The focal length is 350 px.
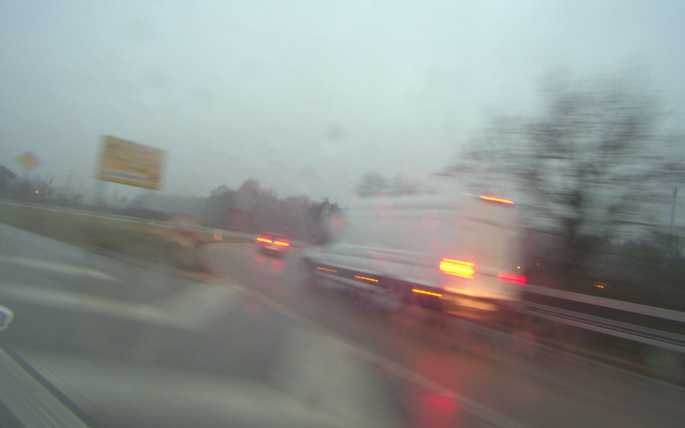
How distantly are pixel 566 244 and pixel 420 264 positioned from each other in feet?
39.8

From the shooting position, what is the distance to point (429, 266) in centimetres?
709

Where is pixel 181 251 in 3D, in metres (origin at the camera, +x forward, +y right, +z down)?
(11.38, -5.25, 0.87)

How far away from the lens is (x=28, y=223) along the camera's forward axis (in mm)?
14467

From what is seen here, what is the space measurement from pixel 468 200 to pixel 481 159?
919cm

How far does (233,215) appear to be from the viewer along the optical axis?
10053 millimetres

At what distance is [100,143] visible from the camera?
1388 cm

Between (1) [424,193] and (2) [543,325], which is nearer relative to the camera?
(1) [424,193]

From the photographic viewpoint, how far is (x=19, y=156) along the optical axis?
46.4 ft

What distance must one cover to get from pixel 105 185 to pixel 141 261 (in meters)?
7.25

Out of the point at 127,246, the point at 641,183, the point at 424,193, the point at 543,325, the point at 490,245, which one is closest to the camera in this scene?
the point at 490,245

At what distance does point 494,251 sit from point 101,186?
48.3 ft

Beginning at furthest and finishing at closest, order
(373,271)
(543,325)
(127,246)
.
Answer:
1. (543,325)
2. (127,246)
3. (373,271)

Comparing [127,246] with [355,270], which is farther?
[127,246]

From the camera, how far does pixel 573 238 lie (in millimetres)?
15789

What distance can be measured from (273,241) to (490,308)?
17438mm

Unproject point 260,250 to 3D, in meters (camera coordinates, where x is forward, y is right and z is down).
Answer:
(22.29, -5.26, 1.65)

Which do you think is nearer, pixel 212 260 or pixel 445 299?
pixel 445 299

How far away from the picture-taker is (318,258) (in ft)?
35.4

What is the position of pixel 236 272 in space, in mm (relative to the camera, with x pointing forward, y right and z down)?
(10487, -3223, 1404)

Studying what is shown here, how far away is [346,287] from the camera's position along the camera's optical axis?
898cm

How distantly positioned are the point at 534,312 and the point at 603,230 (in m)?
10.3

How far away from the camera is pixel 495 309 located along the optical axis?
649 centimetres
